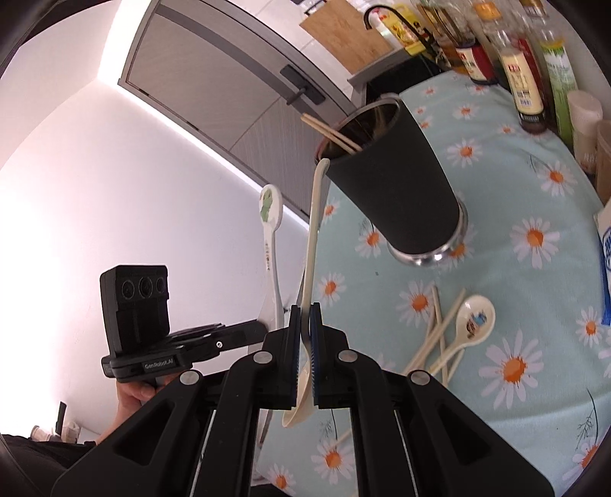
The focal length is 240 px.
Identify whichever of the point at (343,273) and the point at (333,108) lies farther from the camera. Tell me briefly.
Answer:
The point at (333,108) is the farther one.
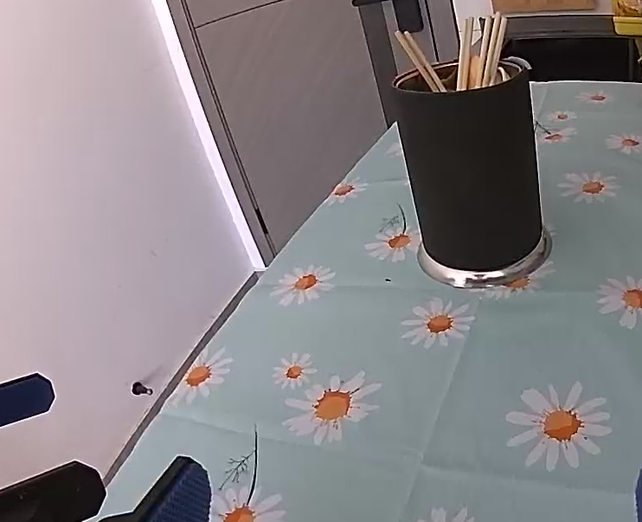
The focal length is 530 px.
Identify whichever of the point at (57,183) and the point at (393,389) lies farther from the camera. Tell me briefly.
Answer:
The point at (57,183) is the farther one.
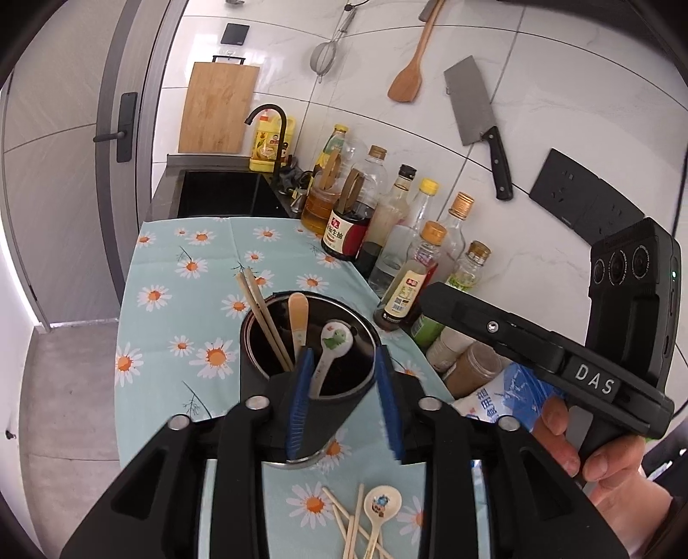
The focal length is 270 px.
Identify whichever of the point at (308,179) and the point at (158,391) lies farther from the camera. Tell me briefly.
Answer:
The point at (308,179) is the farther one.
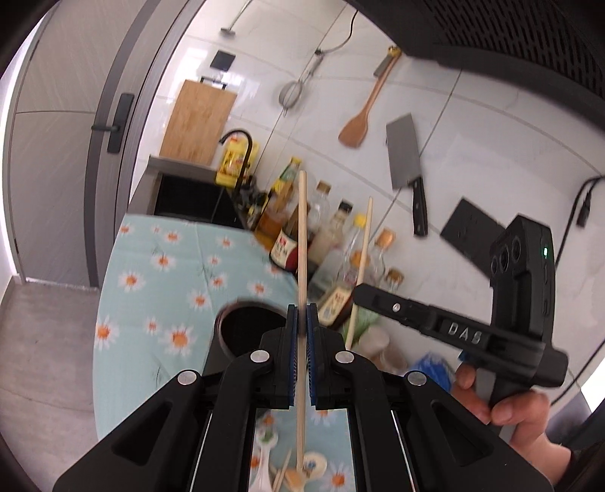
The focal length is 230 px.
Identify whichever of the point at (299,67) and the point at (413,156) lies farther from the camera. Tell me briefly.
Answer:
The point at (299,67) is the farther one.
